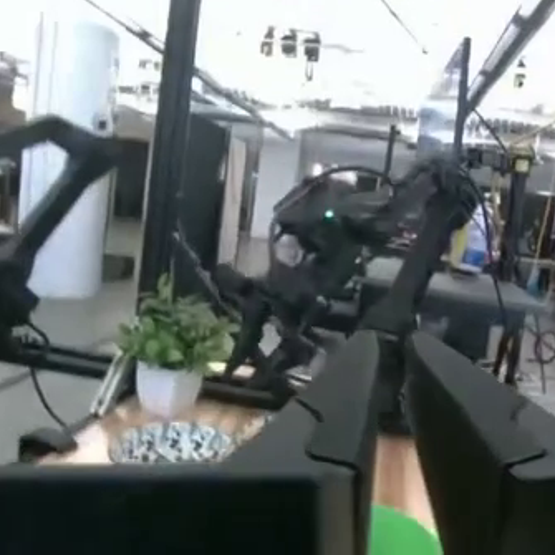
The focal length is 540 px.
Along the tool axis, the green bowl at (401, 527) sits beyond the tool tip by 261mm.
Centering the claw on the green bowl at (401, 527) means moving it 41mm to the right and 325mm down.
